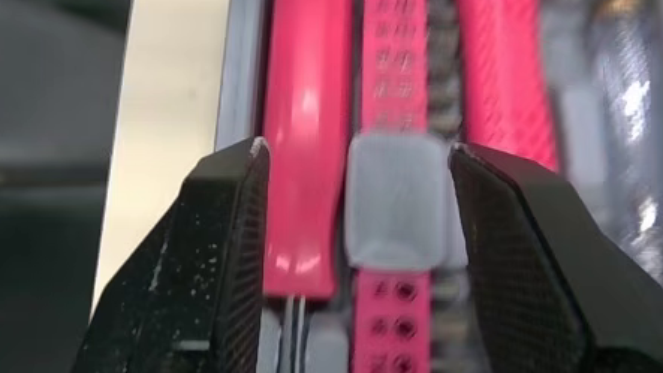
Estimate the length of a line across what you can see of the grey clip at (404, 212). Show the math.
Actual span: about 3.2 cm
Edge pixels: (404, 134), (404, 271)
Span in the image = 271 - 134 = 137 px
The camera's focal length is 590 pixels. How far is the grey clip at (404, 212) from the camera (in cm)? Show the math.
Depth = focal length * actual span / span in the image = 590 * 3.2 / 137 = 13.8 cm
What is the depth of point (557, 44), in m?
0.15
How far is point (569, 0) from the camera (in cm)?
15.5
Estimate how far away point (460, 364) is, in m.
0.12
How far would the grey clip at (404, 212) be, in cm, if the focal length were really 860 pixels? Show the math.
Depth = focal length * actual span / span in the image = 860 * 3.2 / 137 = 20.1 cm
